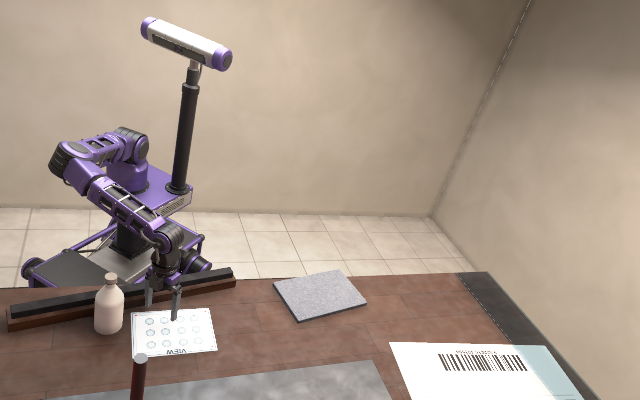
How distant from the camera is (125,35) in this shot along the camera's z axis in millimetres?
2391

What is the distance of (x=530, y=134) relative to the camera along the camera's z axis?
9.905 ft

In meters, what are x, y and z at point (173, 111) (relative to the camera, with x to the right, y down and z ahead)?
(-0.823, -0.497, 2.692)

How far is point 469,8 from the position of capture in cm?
294.4

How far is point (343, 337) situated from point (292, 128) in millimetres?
1767

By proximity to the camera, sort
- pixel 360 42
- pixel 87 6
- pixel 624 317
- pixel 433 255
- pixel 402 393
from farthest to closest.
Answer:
pixel 433 255 → pixel 360 42 → pixel 624 317 → pixel 87 6 → pixel 402 393

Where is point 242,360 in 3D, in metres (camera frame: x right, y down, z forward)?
(-0.214, 0.442, 1.321)

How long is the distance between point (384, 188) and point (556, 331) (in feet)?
4.77

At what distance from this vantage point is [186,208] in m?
3.08

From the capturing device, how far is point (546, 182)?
2898 mm

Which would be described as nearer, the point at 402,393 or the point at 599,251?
the point at 402,393

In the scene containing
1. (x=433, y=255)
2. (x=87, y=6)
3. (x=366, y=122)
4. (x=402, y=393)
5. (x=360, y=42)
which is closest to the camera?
(x=402, y=393)

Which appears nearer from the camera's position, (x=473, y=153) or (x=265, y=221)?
(x=265, y=221)

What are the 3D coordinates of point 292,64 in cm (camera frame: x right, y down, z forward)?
(-15.9, -78.3, 276.9)

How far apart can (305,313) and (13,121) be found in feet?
6.34

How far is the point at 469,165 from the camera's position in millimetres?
3509

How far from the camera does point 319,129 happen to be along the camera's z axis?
3079 millimetres

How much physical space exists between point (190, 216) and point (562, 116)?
2.34 metres

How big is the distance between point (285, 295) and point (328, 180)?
184.0cm

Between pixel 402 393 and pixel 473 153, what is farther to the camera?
pixel 473 153

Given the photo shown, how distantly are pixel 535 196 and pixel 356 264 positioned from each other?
1191 mm

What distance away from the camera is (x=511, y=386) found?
1.50 meters

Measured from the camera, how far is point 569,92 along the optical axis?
2.78m
